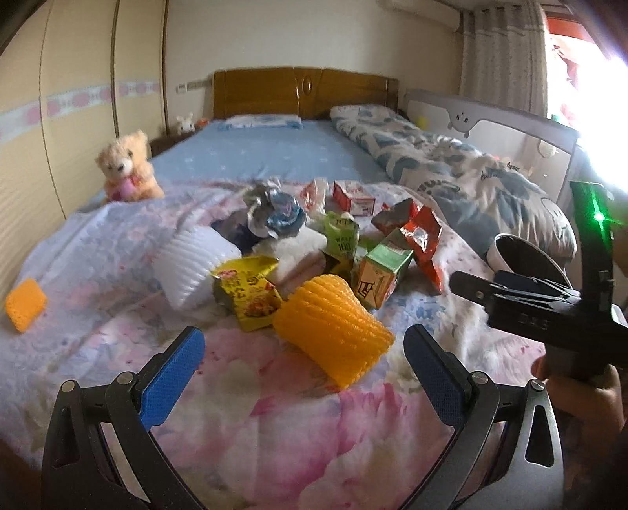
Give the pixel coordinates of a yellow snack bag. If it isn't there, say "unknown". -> (x=247, y=294)
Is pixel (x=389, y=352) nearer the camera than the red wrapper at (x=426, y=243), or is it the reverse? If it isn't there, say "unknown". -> pixel (x=389, y=352)
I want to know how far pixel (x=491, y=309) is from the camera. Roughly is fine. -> roughly 12 cm
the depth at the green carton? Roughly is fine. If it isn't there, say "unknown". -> roughly 20 cm
